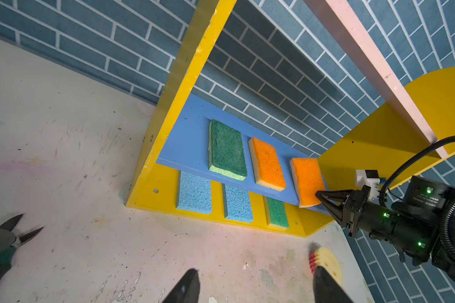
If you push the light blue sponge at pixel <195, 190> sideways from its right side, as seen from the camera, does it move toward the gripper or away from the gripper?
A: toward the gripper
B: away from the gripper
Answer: B: away from the gripper
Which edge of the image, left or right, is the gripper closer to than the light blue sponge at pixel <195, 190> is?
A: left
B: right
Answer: B: right
